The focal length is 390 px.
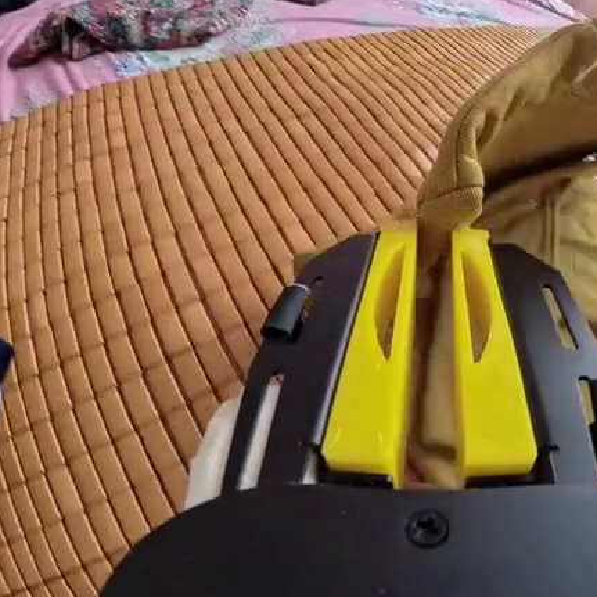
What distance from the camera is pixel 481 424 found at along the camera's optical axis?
2.55 inches

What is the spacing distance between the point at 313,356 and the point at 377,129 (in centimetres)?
39.7

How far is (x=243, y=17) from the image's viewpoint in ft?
1.781

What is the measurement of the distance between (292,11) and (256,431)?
0.703m

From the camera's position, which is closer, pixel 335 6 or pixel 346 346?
pixel 346 346

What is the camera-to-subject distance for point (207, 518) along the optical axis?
59 mm

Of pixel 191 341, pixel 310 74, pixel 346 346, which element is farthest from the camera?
pixel 310 74

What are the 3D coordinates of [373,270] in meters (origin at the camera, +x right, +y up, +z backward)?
(0.019, 0.007, -0.100)

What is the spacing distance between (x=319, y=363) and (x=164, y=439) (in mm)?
224

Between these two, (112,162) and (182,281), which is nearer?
(182,281)

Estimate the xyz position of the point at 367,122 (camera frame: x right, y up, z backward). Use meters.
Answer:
(0.072, 0.203, -0.420)

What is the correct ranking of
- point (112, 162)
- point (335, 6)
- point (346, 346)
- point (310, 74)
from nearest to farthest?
point (346, 346) < point (112, 162) < point (310, 74) < point (335, 6)

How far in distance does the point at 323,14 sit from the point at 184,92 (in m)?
0.313

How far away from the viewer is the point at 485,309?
0.274 ft

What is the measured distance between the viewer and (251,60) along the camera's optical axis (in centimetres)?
48.5

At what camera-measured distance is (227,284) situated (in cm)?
32.1

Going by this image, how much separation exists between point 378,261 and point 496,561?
2.98 inches

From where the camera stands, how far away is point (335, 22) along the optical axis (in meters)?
0.549

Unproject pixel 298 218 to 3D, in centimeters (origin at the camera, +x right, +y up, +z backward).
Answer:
(-0.1, 7.2, -35.5)

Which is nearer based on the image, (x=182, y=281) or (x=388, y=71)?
(x=182, y=281)

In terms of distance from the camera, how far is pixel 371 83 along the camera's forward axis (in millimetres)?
459

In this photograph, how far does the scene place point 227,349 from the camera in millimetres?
296
